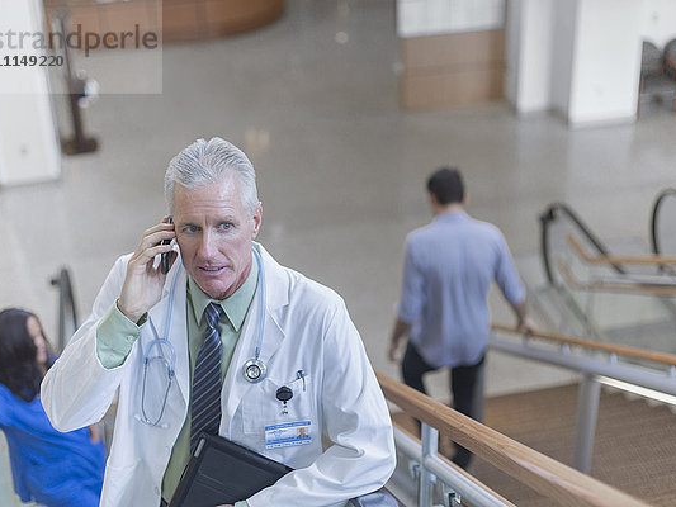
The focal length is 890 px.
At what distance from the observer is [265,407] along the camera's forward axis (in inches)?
85.8

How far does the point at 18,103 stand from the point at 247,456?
277 inches

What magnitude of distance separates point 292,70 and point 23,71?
18.0ft

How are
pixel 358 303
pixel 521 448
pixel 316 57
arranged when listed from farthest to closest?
pixel 316 57, pixel 358 303, pixel 521 448

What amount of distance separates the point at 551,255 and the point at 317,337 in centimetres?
579

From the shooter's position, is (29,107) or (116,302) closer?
(116,302)

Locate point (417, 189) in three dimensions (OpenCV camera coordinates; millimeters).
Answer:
(817, -655, 9043)

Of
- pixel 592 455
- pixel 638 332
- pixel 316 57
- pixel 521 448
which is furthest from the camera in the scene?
pixel 316 57

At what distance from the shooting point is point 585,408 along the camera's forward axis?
14.4 feet

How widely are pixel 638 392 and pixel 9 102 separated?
6.39m

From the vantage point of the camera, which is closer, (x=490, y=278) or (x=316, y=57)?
(x=490, y=278)

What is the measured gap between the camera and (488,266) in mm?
4411

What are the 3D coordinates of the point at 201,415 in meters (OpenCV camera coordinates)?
(-0.34, 0.40, 2.22)

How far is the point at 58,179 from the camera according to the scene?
344 inches

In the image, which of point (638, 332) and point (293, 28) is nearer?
point (638, 332)

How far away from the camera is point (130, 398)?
7.27 feet

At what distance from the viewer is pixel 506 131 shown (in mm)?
10323

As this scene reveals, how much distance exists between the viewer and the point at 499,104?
11065 mm

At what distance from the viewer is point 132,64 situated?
29.9 ft

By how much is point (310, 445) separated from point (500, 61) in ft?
31.1

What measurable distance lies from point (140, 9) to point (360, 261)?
23.4 feet

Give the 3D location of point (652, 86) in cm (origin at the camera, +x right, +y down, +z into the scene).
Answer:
(350, -186, 981)

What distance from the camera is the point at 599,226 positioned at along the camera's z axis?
8.32 m
